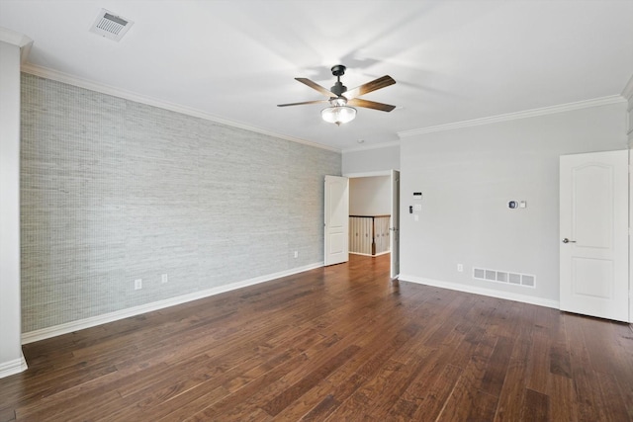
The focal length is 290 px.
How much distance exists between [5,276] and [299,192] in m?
4.50

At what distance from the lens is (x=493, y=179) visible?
4.62 m

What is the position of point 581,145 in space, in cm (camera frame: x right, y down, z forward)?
(364, -90, 396)

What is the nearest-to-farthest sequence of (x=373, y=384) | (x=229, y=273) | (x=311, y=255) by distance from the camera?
(x=373, y=384), (x=229, y=273), (x=311, y=255)

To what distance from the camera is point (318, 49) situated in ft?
8.76

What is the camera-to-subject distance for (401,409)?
6.81 feet

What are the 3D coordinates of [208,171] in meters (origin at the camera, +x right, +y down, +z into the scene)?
(-1.73, -0.63, 4.61)

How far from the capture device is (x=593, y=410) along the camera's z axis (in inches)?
80.9

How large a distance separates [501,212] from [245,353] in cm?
423

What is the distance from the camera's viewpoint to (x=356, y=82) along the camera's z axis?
3.37m

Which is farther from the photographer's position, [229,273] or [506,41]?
[229,273]

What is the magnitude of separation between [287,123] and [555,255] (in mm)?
4577

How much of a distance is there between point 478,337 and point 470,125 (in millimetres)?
3345

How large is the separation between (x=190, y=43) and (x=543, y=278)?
17.6ft

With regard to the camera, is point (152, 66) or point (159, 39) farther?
point (152, 66)

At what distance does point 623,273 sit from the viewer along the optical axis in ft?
11.9

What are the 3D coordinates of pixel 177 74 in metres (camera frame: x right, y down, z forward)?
(-1.56, -1.53, 3.23)

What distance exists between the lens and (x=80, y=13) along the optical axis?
2217 millimetres

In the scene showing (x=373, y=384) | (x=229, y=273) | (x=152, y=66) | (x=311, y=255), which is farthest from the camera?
(x=311, y=255)

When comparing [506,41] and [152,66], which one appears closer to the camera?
[506,41]

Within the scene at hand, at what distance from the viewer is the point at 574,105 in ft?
13.0

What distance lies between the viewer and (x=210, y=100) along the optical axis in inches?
158

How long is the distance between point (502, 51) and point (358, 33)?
55.9 inches
